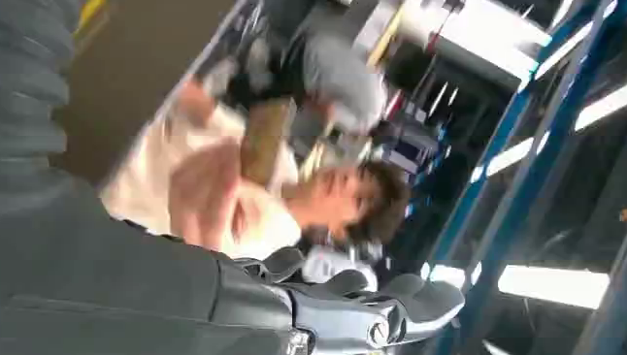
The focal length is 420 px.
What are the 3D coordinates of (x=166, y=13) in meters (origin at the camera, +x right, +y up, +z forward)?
(-0.135, 0.152, 0.397)

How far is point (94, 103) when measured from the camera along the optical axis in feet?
1.229

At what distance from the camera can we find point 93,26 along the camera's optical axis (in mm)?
407

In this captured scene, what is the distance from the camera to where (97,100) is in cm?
37.5

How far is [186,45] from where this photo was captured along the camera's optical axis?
377mm

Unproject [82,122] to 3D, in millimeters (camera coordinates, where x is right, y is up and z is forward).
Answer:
(-194, 47, 370)

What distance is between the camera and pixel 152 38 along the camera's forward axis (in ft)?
1.278

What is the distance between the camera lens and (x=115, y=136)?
35.8 centimetres

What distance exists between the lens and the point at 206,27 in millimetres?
379

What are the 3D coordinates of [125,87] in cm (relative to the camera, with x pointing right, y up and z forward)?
(-16.0, 7.8, 37.4)

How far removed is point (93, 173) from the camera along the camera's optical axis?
34.9 cm

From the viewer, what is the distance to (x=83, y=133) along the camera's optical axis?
36.5 cm
